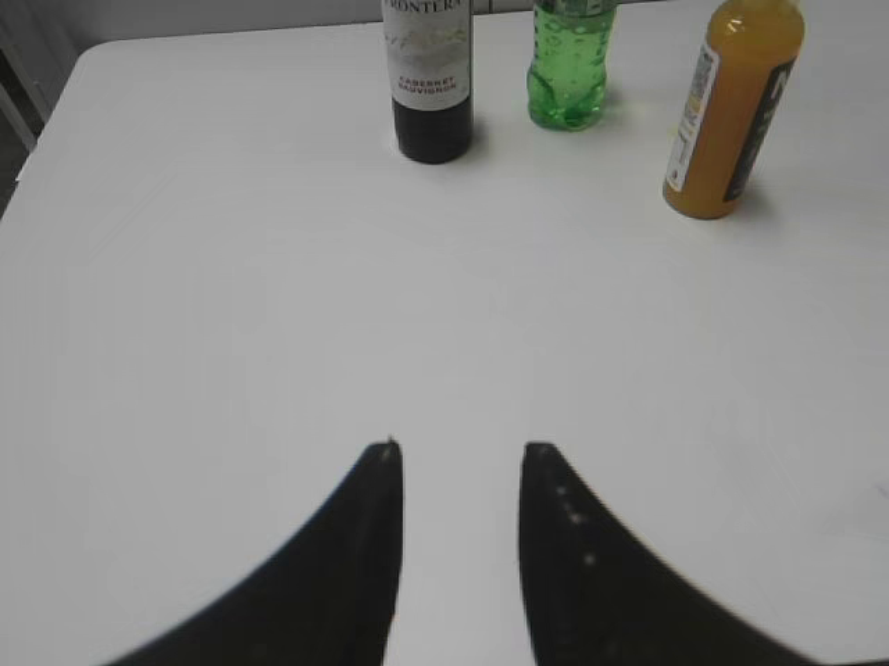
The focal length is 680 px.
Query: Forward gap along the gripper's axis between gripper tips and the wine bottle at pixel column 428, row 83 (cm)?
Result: Around 41.9 centimetres
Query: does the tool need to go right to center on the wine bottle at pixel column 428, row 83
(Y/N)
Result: N
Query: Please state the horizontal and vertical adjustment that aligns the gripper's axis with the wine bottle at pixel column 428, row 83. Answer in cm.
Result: Left 1.9 centimetres, up 5.5 centimetres
